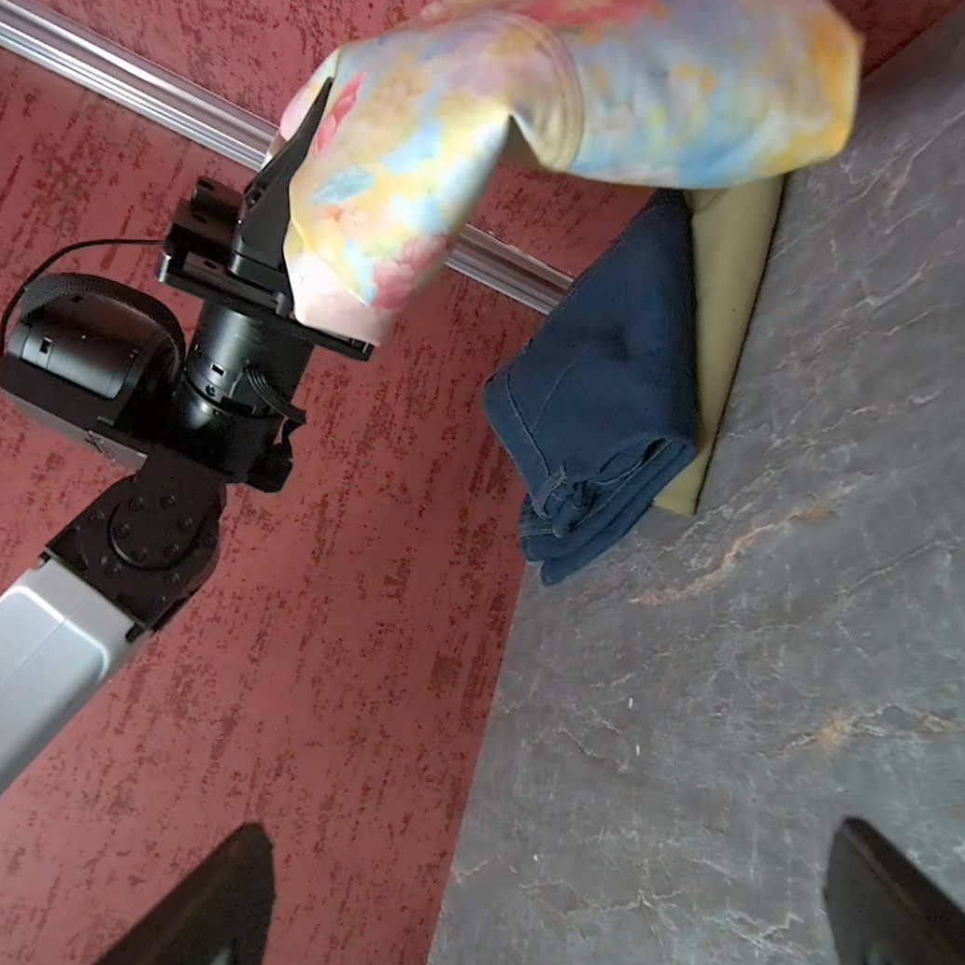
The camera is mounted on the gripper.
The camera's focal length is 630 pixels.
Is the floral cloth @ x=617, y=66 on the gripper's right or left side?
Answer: Right.
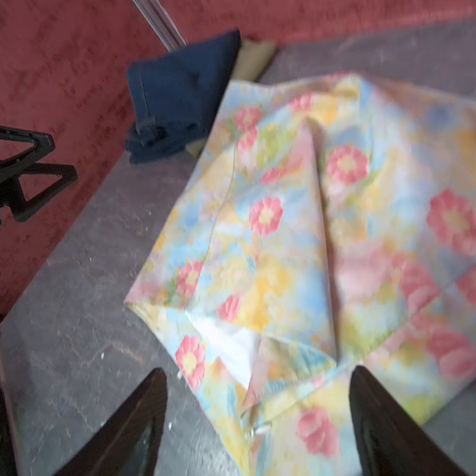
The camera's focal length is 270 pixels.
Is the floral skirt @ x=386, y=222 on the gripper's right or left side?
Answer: Right.
